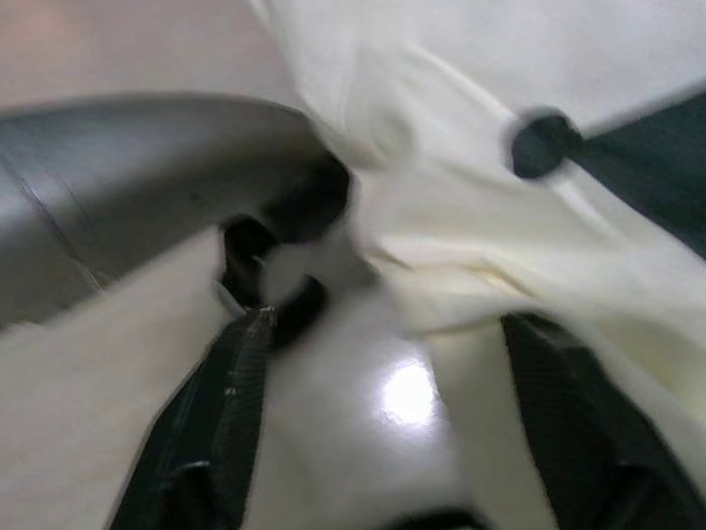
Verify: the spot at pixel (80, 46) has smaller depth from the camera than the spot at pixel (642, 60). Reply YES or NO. NO
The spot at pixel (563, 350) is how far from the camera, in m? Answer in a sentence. The distance from the camera to the spot at pixel (563, 350) is 0.088 meters.
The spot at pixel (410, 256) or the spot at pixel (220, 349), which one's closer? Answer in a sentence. Looking at the spot at pixel (220, 349) and the spot at pixel (410, 256), what sits nearer the lens is the spot at pixel (220, 349).
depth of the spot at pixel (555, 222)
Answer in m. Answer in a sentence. From the viewpoint of this photo, the spot at pixel (555, 222) is 0.104 meters away.
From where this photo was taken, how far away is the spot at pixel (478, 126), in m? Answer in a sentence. Measured from the camera, the spot at pixel (478, 126) is 0.110 meters away.
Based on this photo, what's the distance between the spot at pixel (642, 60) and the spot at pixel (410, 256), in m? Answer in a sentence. The spot at pixel (410, 256) lies at a distance from the spot at pixel (642, 60) of about 0.066 meters.
